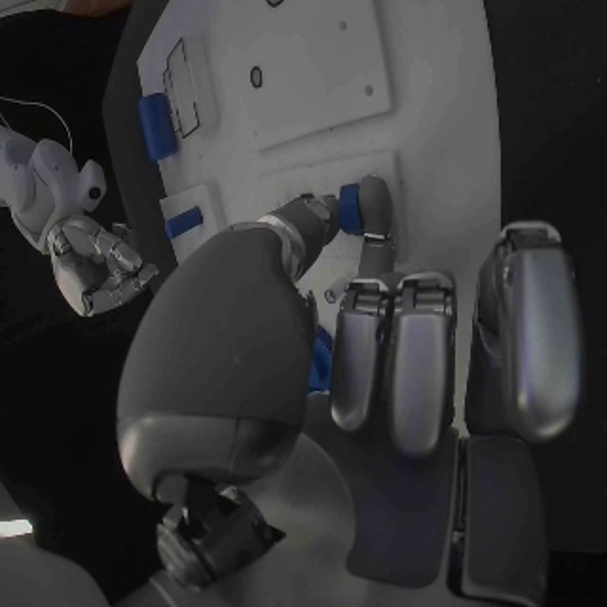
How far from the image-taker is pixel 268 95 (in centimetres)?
14.3

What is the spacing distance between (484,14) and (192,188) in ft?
0.87

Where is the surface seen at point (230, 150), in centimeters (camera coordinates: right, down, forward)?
(-6.4, -10.1, 19.9)

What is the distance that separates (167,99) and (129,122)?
0.696ft

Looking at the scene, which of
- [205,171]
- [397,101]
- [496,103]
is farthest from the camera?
[205,171]

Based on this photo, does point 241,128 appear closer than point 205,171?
Yes

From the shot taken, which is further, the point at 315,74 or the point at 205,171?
the point at 205,171

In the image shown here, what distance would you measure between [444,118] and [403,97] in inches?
0.88

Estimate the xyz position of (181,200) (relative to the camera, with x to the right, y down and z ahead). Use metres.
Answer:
(-0.142, -0.090, 0.269)

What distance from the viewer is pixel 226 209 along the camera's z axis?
235mm

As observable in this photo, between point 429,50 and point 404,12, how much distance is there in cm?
2.0

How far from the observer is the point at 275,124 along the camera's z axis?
14.9 cm

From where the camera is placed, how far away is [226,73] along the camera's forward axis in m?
0.17

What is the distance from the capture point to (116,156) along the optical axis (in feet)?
1.54

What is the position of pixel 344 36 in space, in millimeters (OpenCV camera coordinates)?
(19, -105, 98)

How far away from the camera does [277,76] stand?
0.13m

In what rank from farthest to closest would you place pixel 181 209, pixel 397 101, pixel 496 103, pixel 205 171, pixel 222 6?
pixel 181 209
pixel 205 171
pixel 222 6
pixel 397 101
pixel 496 103

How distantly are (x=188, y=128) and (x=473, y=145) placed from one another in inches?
8.55

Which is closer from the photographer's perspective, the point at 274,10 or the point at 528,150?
the point at 528,150

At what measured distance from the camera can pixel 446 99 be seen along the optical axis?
9.1 centimetres

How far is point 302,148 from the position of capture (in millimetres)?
153

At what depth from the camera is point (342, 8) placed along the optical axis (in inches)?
3.60

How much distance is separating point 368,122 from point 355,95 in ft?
0.05
